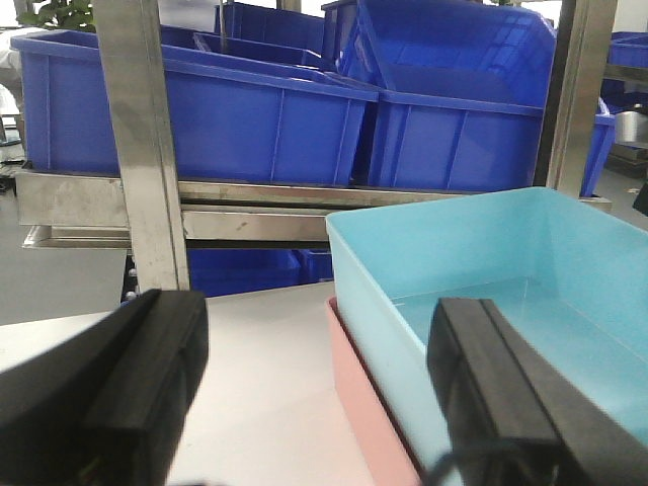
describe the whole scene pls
Two dark, blurry gripper fingers are in the foreground over a pale work surface. On the right, an empty light teal bin sits on top of a pinkish one. Behind them, blue plastic bins are stacked on a metal rack with shiny upright posts.
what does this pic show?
A gripper's view of a pale tabletop with a light teal bin stacked on a pinkish one, and blue bins on metal shelving behind.
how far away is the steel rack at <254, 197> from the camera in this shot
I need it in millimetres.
708
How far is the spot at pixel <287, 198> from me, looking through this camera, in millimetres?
721
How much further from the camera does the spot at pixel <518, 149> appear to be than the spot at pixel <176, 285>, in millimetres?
177
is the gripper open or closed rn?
The gripper is open, with a wide gap between its two dark fingers.
